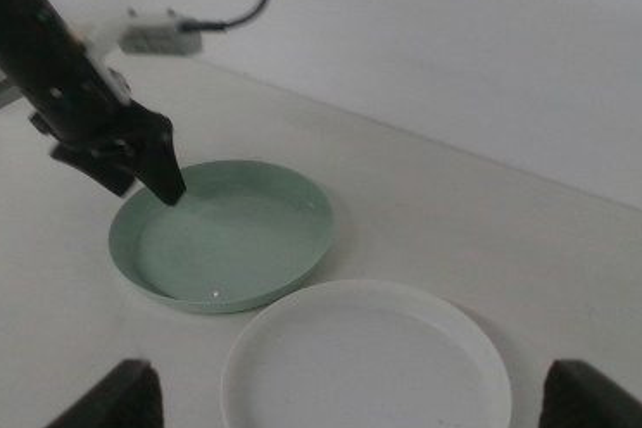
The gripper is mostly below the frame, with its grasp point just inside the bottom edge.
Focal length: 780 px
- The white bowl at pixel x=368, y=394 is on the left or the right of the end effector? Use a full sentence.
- For alignment with the white bowl at pixel x=368, y=394, the direction of travel is right.
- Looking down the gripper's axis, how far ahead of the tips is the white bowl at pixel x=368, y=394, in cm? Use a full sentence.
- The approach-axis offset between the TCP and the white bowl at pixel x=368, y=394 is 34.5 cm.
